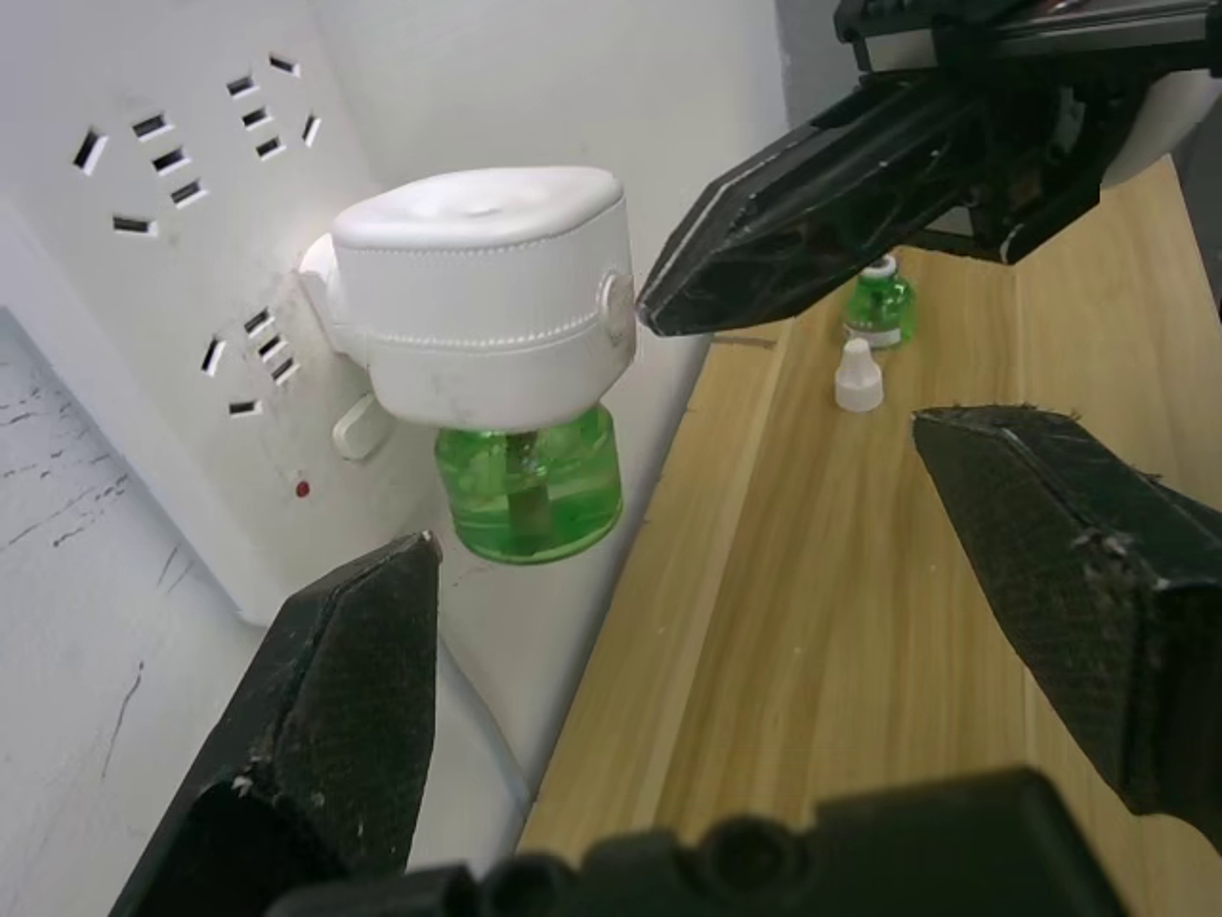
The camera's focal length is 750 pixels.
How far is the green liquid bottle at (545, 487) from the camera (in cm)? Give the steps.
Actual size ≈ 3.8 cm
Edge pixels: (449, 502), (619, 477)
Size in the image = √((619 − 449)² + (502 − 477)²) = 172 px
Depth = focal length × actual size ÷ size in the image = 750 × 3.8 ÷ 172 = 16.6 cm
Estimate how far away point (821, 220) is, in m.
0.135
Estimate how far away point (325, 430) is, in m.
0.161
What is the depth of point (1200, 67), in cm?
11.9
